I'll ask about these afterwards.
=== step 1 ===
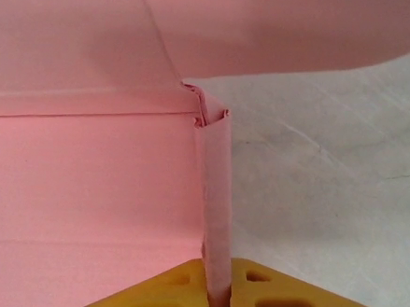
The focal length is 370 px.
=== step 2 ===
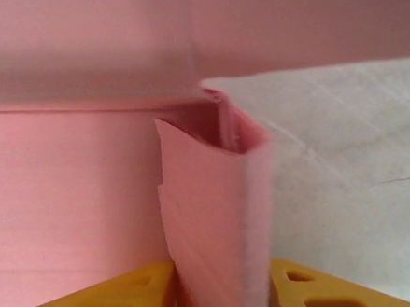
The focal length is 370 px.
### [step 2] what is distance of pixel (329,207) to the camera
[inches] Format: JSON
{"value_in": 3.7}

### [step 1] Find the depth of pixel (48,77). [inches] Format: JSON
{"value_in": 4.4}

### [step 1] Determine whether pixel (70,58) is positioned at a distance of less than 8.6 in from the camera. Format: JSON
{"value": true}

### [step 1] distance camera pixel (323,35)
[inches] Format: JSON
{"value_in": 4.0}

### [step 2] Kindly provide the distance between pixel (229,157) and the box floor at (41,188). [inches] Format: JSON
{"value_in": 2.0}

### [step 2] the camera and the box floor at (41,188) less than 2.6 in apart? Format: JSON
{"value": false}

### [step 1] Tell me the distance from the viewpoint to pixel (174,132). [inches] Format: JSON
{"value_in": 4.3}

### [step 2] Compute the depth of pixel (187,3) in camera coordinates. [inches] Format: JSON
{"value_in": 3.2}

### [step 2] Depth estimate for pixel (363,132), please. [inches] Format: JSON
{"value_in": 3.5}

